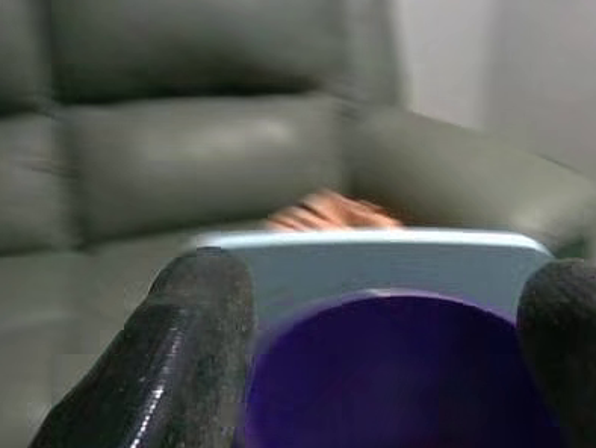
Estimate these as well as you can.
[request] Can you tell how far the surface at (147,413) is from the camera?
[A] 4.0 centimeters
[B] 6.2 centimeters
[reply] [B]
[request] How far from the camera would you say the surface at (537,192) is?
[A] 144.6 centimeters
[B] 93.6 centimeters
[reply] [B]
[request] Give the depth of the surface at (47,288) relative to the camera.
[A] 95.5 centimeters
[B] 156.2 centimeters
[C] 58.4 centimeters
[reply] [A]
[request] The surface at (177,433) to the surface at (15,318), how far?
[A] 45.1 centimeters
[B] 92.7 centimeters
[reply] [B]
